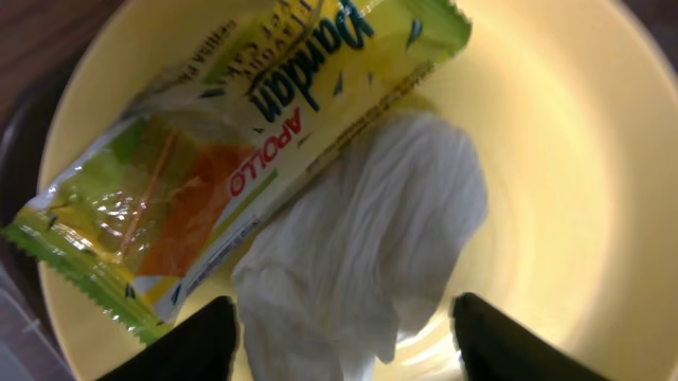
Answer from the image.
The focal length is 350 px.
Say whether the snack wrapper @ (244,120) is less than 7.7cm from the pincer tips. yes
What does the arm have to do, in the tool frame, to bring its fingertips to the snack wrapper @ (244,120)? 2.6cm to the left, then 4.8cm up, then 2.4cm forward
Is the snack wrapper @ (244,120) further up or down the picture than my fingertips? up
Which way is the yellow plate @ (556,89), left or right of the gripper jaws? right
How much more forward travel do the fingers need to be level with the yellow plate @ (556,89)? 3.0cm
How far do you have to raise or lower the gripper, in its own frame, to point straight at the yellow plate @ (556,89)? 5.5cm up
